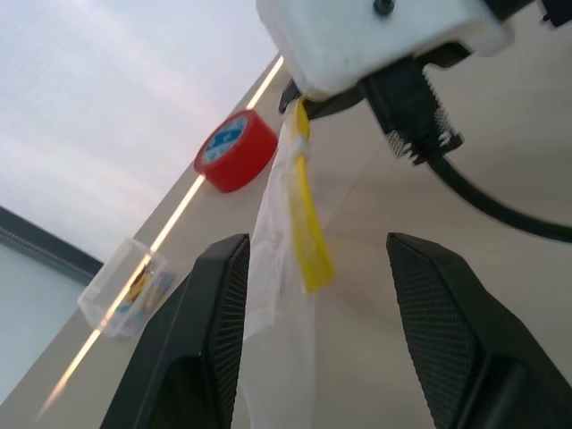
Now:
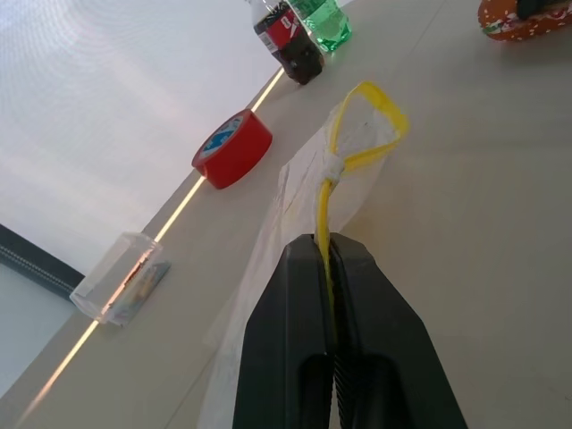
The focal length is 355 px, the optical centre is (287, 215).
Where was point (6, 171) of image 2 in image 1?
[2, 154]
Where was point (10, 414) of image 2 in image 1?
[28, 399]
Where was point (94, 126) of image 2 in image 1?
[90, 104]
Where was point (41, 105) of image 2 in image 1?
[33, 83]
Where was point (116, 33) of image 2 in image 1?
[109, 0]
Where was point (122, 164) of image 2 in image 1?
[122, 144]
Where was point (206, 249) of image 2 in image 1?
hidden
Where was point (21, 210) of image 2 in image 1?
[20, 193]
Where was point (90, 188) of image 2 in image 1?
[90, 169]
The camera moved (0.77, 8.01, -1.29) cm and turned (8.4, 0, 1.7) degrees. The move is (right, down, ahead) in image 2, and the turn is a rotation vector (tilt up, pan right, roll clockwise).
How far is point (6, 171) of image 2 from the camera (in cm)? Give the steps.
In image 1: (2, 154)
Lens distortion: too large to triangulate
Depth by eye ≈ 64.8 cm
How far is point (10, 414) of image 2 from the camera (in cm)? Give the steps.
In image 1: (28, 399)
Lens distortion: too large to triangulate
Depth by eye ≈ 47.4 cm
